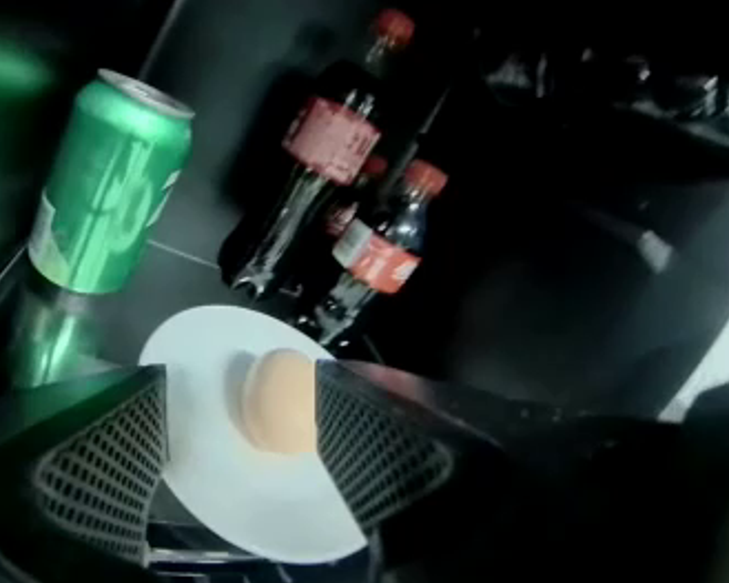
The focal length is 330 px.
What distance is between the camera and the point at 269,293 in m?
0.27

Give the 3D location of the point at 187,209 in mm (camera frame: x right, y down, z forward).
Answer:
(-146, -65, 246)

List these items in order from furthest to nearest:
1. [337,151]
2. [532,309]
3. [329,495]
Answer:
[532,309]
[337,151]
[329,495]

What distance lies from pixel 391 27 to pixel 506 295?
0.23 meters

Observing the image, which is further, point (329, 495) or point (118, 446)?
point (329, 495)

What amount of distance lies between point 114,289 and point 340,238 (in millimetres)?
164

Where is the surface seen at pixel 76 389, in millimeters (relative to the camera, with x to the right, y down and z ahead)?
(-70, 30, 66)

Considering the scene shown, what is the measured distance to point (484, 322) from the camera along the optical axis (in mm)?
315

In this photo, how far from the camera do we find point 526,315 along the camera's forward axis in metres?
0.29

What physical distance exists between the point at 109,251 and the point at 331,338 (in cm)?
18.5

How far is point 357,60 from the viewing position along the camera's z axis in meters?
0.21

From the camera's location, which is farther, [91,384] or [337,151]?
[337,151]

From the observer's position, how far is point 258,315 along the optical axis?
0.23 m

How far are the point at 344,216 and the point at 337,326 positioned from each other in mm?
89

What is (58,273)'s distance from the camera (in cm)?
12.6

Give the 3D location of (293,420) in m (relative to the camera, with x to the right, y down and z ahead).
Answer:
(-0.031, 0.062, 0.161)

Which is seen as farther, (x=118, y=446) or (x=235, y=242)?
(x=235, y=242)

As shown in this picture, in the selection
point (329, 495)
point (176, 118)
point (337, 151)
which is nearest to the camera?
point (176, 118)

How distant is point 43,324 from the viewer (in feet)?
0.41

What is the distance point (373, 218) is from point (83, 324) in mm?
203

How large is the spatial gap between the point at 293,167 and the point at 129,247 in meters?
0.13

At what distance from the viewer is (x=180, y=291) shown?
218 millimetres

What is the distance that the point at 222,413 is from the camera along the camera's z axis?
0.16 meters
